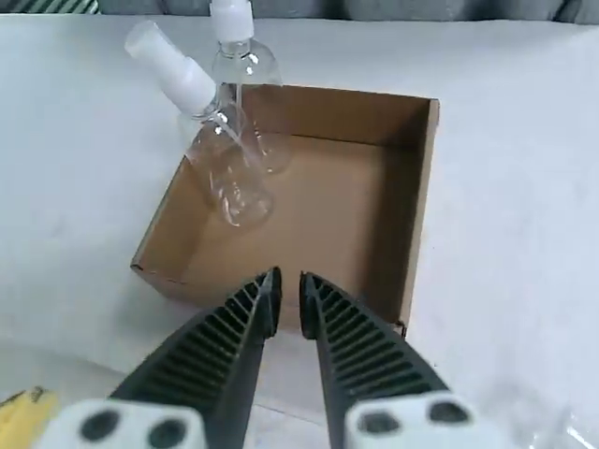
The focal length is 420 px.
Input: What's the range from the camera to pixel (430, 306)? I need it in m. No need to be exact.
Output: Close to 0.27 meters.
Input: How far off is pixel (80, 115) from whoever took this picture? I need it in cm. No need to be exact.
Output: The camera is 40 centimeters from pixel (80, 115).
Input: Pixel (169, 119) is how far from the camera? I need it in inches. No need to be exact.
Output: It's about 15 inches away.
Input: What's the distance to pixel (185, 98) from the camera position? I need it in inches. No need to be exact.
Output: About 9 inches from the camera.
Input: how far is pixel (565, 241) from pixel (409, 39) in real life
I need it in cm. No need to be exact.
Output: Roughly 24 centimeters in a straight line.
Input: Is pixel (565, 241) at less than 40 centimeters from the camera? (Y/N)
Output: Y
